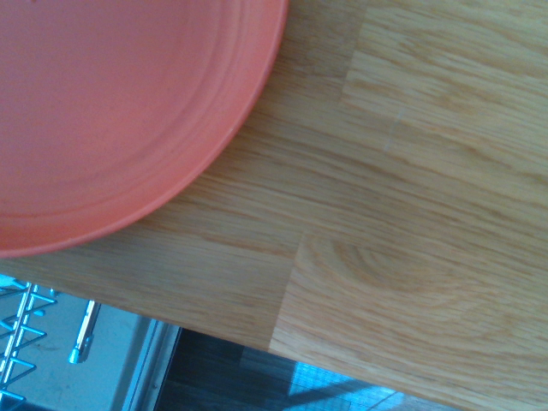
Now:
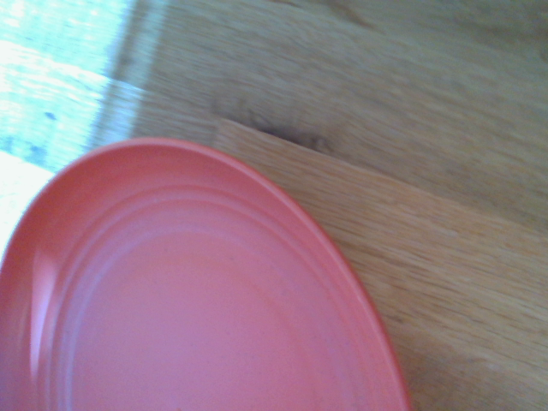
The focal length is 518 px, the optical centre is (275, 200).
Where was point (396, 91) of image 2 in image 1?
out of view
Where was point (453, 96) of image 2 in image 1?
out of view
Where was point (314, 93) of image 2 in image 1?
out of view
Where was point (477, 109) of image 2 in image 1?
out of view
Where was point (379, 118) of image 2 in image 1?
out of view
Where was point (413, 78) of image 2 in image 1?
out of view
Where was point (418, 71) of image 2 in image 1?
out of view
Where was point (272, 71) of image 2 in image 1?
out of view
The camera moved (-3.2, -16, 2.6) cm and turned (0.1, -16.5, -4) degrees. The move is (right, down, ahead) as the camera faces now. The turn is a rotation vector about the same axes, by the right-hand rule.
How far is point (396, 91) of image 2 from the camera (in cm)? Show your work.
Match in image 1: out of view, so can't triangulate
Depth ≈ 18.8 cm
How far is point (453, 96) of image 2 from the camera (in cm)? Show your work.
Match in image 1: out of view, so can't triangulate
Depth ≈ 18.2 cm
